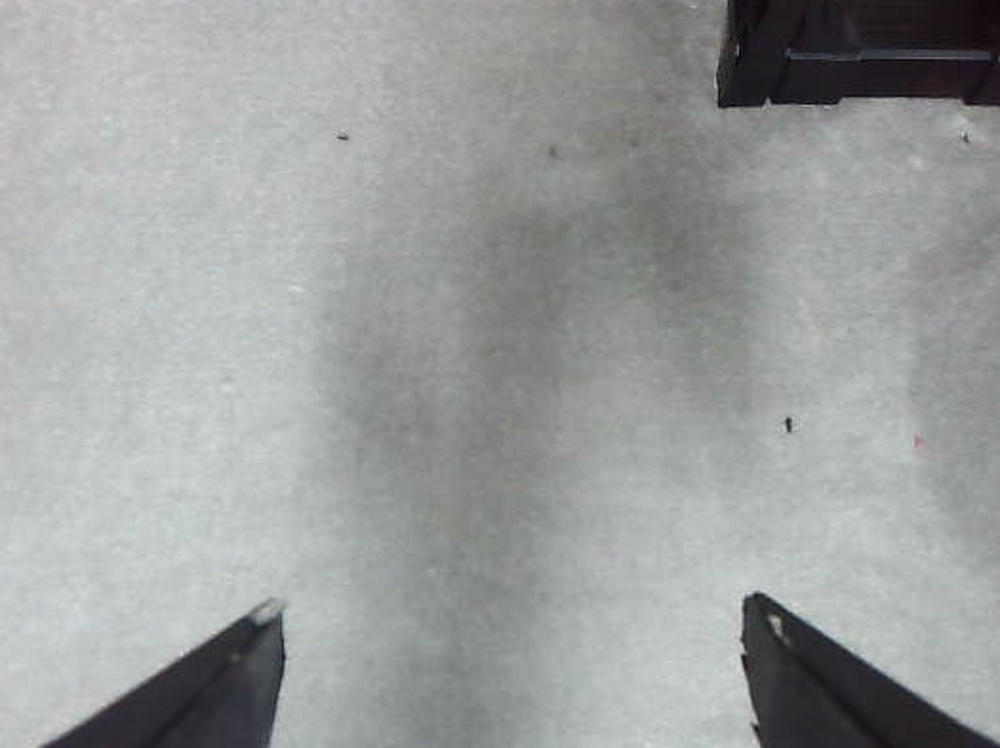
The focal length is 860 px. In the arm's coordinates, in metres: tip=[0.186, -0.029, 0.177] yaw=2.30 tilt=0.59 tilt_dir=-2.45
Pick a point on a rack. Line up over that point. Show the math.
Rack: at (901, 33)
Spot straight below the gripper: (509, 621)
Offset right in the picture ≈ 0.141 m
Offset up in the picture ≈ 0.203 m
Picture right, in the arm's axes = (cos(yaw), sin(yaw)) = (cos(2.30), sin(2.30)) = (-0.666, 0.746)
Picture up, in the arm's axes = (-sin(yaw), cos(yaw)) = (-0.746, -0.666)
Move = offset right × picture right + offset up × picture up = 0.141 × (-0.666, 0.746) + 0.203 × (-0.746, -0.666) = (-0.245, -0.030) m
Target = tip + move = (0.186, -0.029) + (-0.245, -0.030) = (-0.059, -0.059) m
Distance to move = √((-0.245)² + (-0.030)²) = 0.247 m
Lined up before moving (within 0.02 m)? 0.247 ≥ 0.02, so no
